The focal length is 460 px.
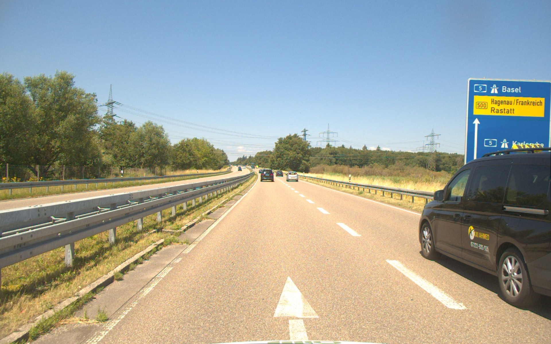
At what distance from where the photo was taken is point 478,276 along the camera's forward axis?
6.89m

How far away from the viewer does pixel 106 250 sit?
8.16 metres

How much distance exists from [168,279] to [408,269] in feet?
12.0

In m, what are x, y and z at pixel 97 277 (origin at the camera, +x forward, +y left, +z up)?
(6.08, 2.39, -1.36)

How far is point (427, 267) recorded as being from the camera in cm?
741

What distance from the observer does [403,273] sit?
6.99 metres

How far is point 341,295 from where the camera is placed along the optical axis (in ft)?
18.7

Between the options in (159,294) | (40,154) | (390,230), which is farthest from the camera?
(40,154)

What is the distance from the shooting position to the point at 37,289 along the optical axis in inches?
219

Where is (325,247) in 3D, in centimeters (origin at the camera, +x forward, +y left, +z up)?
(936, -93, -151)

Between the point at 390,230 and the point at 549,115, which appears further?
the point at 549,115

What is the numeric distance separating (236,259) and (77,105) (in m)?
48.0

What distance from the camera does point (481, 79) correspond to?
18.5 m

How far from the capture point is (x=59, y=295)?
204 inches

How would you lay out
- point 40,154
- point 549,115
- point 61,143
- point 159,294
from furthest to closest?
point 40,154 > point 61,143 > point 549,115 > point 159,294

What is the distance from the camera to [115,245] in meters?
8.40

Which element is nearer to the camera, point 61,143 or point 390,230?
point 390,230

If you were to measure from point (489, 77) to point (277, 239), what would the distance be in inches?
503

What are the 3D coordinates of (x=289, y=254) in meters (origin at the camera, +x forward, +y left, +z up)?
(8.33, -0.17, -1.47)

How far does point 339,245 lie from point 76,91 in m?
49.1

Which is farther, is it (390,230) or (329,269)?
(390,230)

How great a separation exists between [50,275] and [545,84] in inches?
740

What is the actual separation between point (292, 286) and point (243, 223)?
726cm
